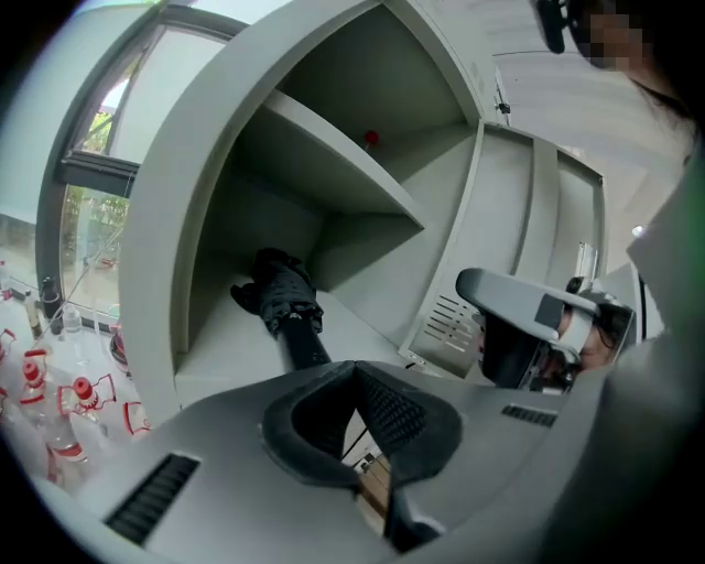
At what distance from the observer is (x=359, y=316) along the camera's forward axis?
1.051ft

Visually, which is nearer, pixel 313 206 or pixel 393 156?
pixel 393 156

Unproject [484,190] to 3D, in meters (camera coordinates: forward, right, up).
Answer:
(0.191, 0.194, 0.137)

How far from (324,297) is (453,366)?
27.3 centimetres

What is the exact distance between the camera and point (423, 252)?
0.247 meters

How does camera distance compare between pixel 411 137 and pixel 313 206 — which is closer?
pixel 411 137

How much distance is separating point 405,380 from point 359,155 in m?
0.193

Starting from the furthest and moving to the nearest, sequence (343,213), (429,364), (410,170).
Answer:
(343,213) → (410,170) → (429,364)

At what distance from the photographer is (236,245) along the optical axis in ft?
1.243

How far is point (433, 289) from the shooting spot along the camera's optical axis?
0.208 m

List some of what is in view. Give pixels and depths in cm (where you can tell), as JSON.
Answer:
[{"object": "umbrella", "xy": [290, 308]}, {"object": "locker", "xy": [221, 132]}, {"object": "shelf", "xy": [342, 154], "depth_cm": 13.6}]

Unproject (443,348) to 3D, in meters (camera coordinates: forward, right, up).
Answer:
(0.210, 0.127, -0.095)

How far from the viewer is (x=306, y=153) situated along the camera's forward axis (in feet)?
0.521

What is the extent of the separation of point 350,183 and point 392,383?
239 millimetres

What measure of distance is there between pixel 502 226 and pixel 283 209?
48.7 centimetres

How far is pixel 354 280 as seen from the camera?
1.159ft

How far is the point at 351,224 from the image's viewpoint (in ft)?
1.320

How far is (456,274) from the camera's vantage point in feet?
0.681
